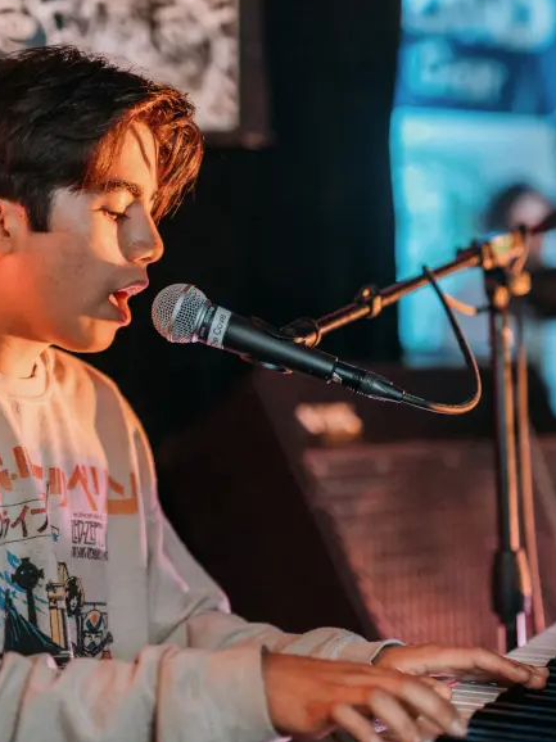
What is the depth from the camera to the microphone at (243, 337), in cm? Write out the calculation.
Edge pixels: (164, 287), (409, 406)
Physical size parallel to the image plane ~ 30.0 cm
Size in pixels = sqrt((409 - 164)**2 + (406 - 287)**2) = 272 px
Focal length ~ 1270 px
Depth = focal length * physical size / size in pixels = 1270 * 30.0 / 272 = 140.1 cm
